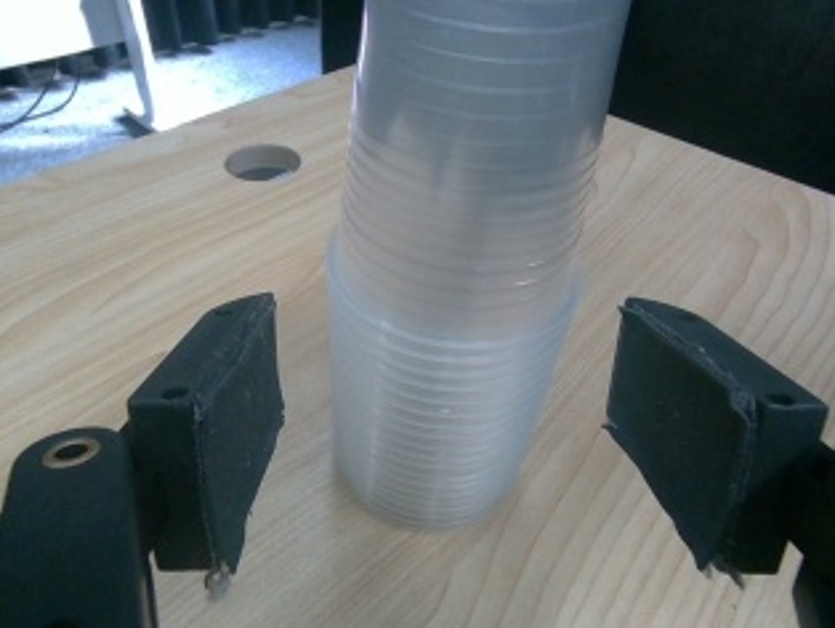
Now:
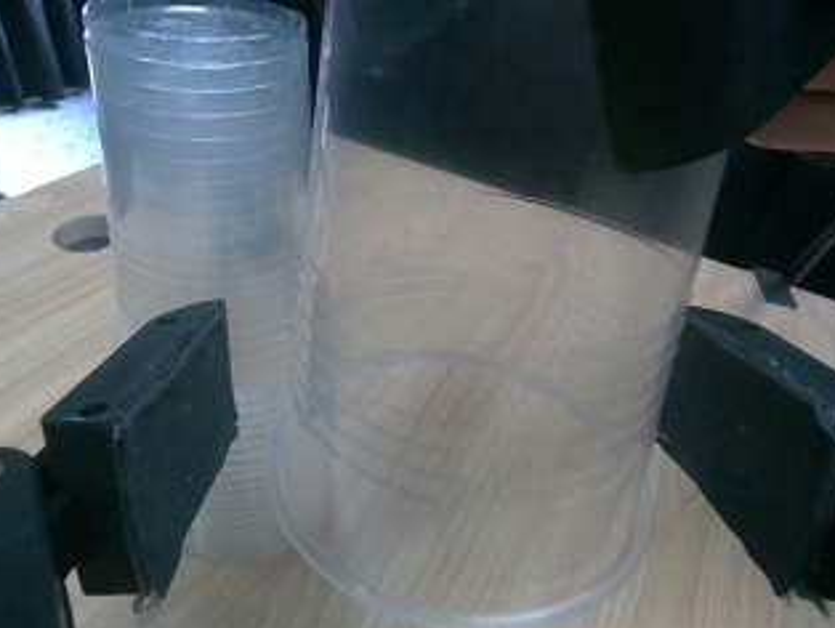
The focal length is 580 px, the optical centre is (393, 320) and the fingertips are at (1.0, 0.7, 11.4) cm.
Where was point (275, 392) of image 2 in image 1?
[508, 343]
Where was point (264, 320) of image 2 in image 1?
[511, 256]
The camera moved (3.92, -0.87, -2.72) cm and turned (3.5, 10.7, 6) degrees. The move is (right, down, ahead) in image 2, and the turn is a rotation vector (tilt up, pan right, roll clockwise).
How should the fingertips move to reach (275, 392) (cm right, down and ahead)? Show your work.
In image 1: (508, 343)
Lens distortion: small
Corrected for the turn = (508, 343) rotated by (-3.5, -10.7, -6) degrees = (402, 371)
Disparity in x = 402 - 275 = 127 px
Pixels from centre = 402 - 393 = 9 px
Depth = (focal length * move right - pixels from centre * move ahead) / disparity = (580 * 3.92 - 9 * (-2.72)) / 127 = (2273.6 - (-24.48)) / 127 = 2298.08 / 127 = 18.1 cm
Right of the camera = (x - centre x) * depth / focal length = (275 - 393) * 18.1 / 580 = -3.7 cm
Down from the camera = (y - centre y) * depth / focal length = (392 - 320) * 18.1 / 580 = 2.2 cm
Offset = (right, down, depth) - fingertips = (-3.7, 2.2, 18.1) - (1.0, 0.7, 11.4) = (-4.7, 1.5, 6.7) cm
Between the fingers? no
